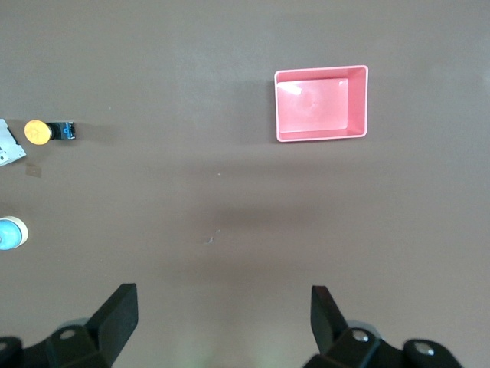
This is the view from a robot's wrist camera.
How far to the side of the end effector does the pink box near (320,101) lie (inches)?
It comes to 5.7 inches to the right.
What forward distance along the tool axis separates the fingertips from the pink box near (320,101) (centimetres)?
38.6 centimetres or so.
